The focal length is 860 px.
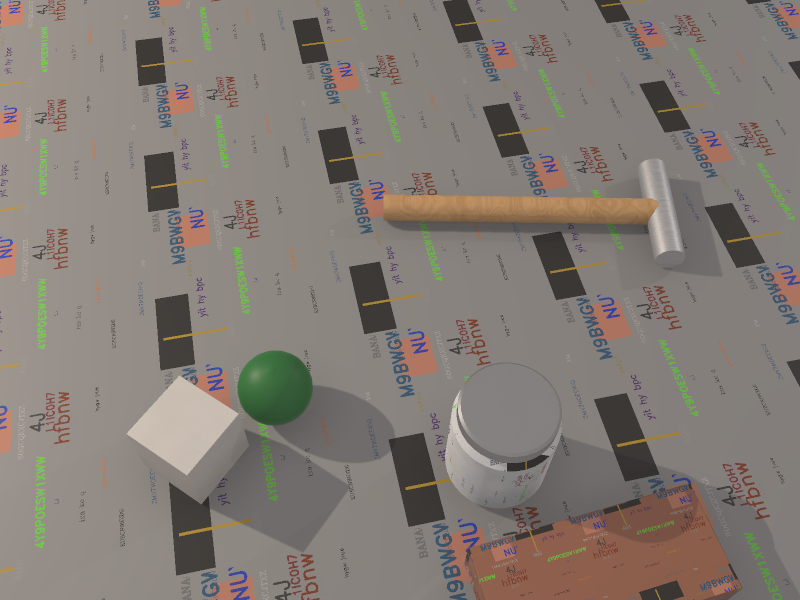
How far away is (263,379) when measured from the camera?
65.5 cm

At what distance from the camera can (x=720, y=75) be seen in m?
0.935

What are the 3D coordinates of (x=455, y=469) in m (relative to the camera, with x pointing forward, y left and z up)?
(0.644, -0.041, -0.126)

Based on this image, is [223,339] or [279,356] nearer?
[279,356]

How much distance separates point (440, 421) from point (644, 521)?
17.5 centimetres

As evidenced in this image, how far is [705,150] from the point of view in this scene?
2.865 ft

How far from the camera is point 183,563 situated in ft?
2.085

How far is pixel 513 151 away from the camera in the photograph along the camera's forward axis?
2.847ft

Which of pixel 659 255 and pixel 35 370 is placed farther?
pixel 659 255

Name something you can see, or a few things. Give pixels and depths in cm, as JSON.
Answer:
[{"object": "ball", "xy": [275, 388], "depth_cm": 65.4}, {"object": "hammer", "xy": [560, 210], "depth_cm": 79.7}]

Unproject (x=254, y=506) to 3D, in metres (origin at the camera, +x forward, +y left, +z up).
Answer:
(0.660, 0.111, -0.158)

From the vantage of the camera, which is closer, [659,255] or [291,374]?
[291,374]

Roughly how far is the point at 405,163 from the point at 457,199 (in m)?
0.086

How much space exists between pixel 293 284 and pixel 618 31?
19.25 inches

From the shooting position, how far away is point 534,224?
0.817 m

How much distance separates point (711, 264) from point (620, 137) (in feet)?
0.559

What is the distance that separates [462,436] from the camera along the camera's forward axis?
606 millimetres

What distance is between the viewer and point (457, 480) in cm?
65.2
